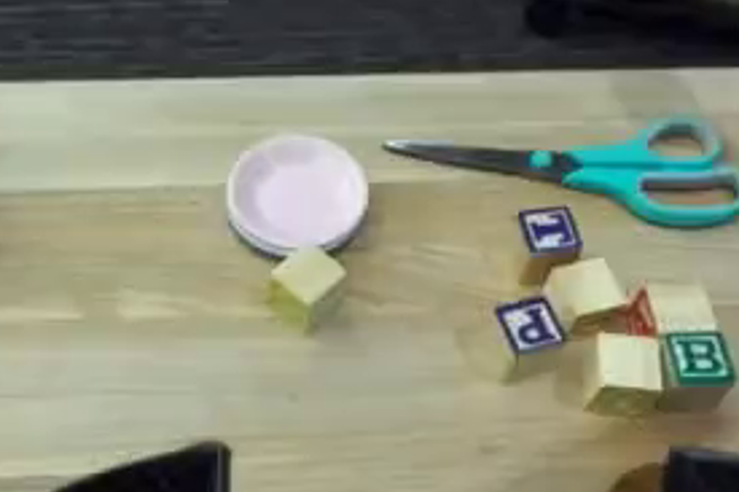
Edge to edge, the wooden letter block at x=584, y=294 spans 36 mm.
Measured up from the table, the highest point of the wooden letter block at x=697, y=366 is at 31 mm.
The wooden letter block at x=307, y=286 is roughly 40 mm across.
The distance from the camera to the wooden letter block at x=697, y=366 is 483 mm.
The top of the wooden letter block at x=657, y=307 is 31 mm above the table.
